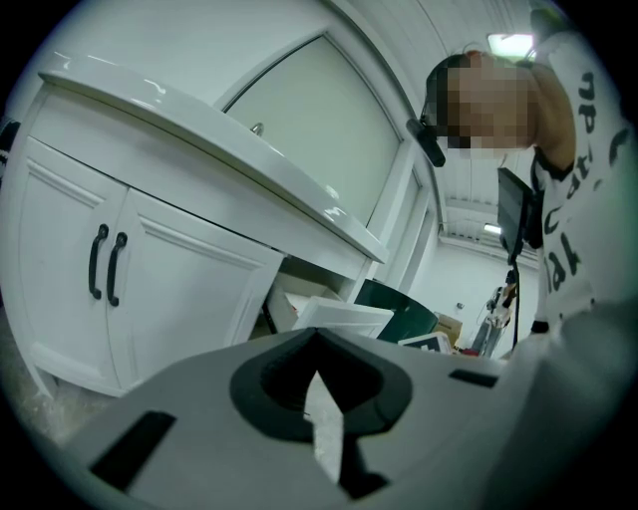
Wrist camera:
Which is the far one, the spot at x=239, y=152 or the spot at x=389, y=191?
spot at x=389, y=191

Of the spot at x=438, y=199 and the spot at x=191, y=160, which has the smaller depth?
spot at x=191, y=160

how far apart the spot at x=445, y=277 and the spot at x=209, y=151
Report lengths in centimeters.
459.0

